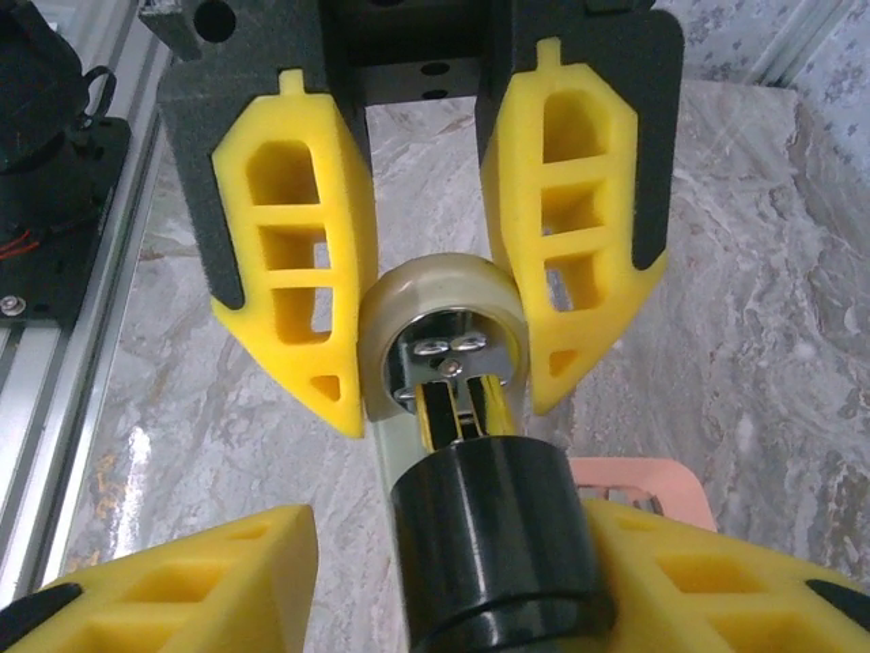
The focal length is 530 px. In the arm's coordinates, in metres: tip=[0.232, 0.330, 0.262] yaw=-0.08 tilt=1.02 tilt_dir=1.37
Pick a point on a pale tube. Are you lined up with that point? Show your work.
Pale tube: at (439, 272)
Spot straight below the gripper: (442, 528)
Error right in the image ≈ -0.003 m
Error up in the image ≈ 0.042 m
Image right, in the arm's axes = (cos(yaw), sin(yaw)) = (cos(-0.08), sin(-0.08)) = (0.997, -0.080)
Image up, in the arm's axes = (-sin(yaw), cos(yaw)) = (0.080, 0.997)
Move = error right × image right + error up × image up = -0.003 × (0.997, -0.080) + 0.042 × (0.080, 0.997) = (0.000, 0.042) m
New position = tip + move = (0.232, 0.330) + (0.000, 0.042) = (0.232, 0.372) m
Distance to move = √(0.000² + 0.042²) = 0.042 m
Lined up (within 0.02 m)? 0.042 ≥ 0.02, so no
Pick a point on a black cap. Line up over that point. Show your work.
Black cap: at (498, 543)
Spot straight below the gripper: (442, 528)
Error right in the image ≈ 0.002 m
Error up in the image ≈ -0.008 m
Image right, in the arm's axes = (cos(yaw), sin(yaw)) = (cos(-0.08), sin(-0.08)) = (0.997, -0.080)
Image up, in the arm's axes = (-sin(yaw), cos(yaw)) = (0.080, 0.997)
Move = error right × image right + error up × image up = 0.002 × (0.997, -0.080) + (-0.008) × (0.080, 0.997) = (0.001, -0.008) m
New position = tip + move = (0.232, 0.330) + (0.001, -0.008) = (0.233, 0.322) m
Distance to move = √(0.001² + (-0.008)²) = 0.008 m
Already lined up (within 0.02 m)? 0.008 < 0.02, so yes
